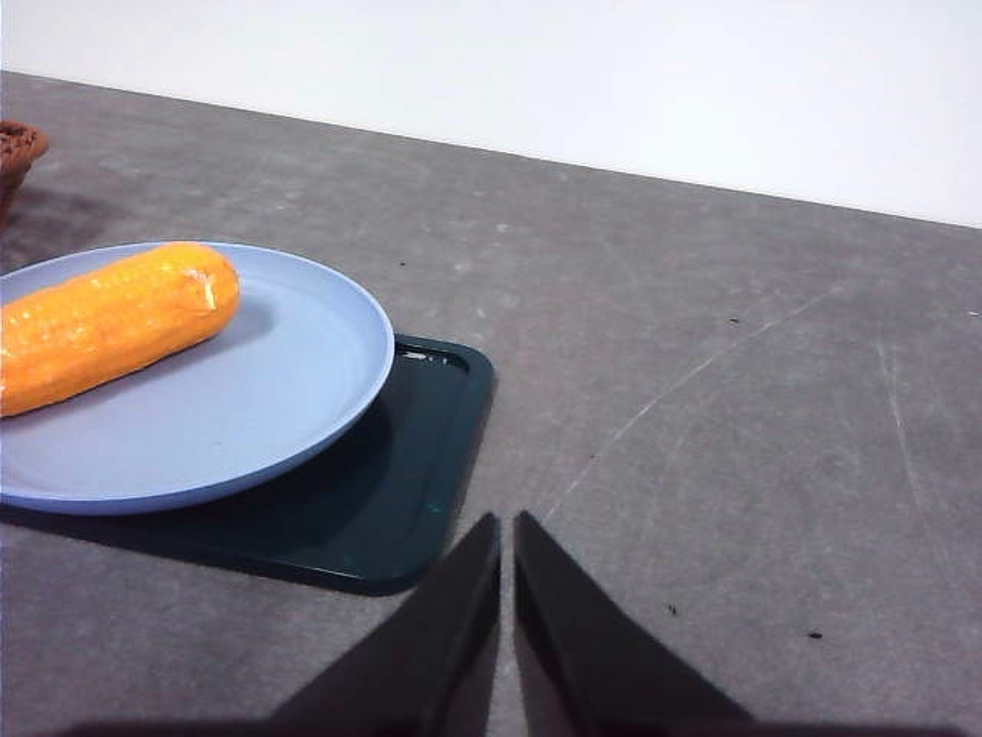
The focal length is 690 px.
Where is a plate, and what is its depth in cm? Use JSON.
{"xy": [293, 386], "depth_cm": 33.2}
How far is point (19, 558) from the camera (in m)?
0.241
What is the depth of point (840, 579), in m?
0.282
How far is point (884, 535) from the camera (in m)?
0.307
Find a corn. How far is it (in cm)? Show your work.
Pixel: (108, 326)
Edges: (90, 273), (131, 374)
Size in the image = sqrt((131 - 90)^2 + (374 - 273)^2) = 109 px
Actual size ≈ 4.7 cm
Distance = focal length * actual size / size in the image = 690 * 4.7 / 109 = 29.8 cm
